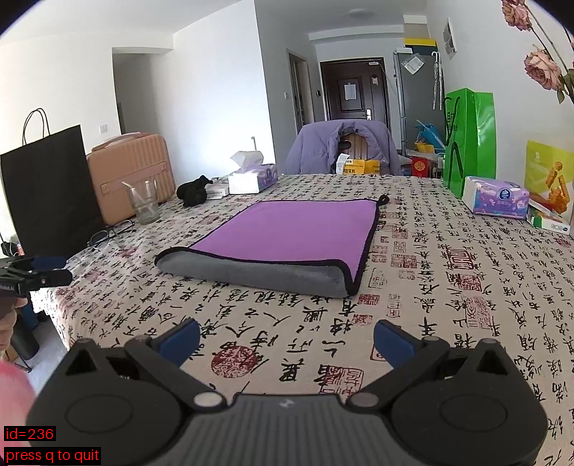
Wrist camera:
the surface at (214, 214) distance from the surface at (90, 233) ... 0.355 m
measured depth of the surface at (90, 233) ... 0.569 m
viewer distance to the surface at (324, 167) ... 1.208 m
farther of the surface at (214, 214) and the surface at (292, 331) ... The surface at (214, 214)
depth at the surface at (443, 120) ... 2.406 m
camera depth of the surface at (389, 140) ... 1.090 m
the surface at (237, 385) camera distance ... 0.195 m
